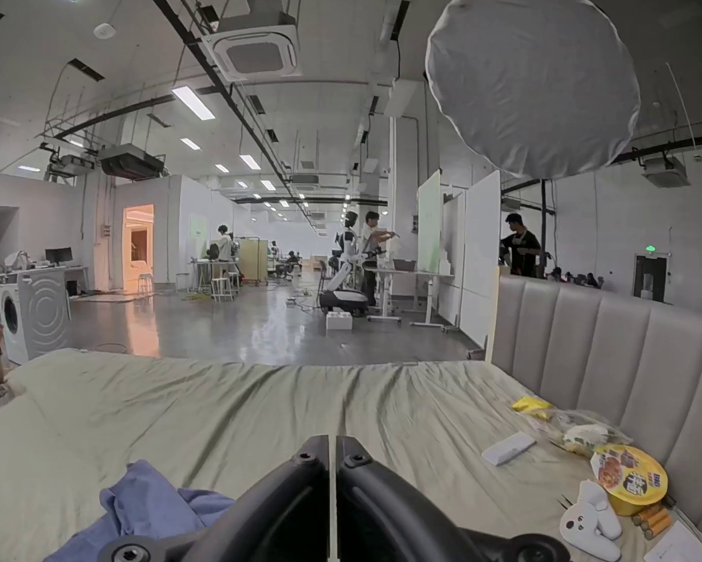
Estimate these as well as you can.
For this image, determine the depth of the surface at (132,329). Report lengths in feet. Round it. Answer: 10 ft
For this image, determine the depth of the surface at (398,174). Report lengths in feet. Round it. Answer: 19 ft
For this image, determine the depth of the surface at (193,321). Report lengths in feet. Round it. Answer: 12 ft
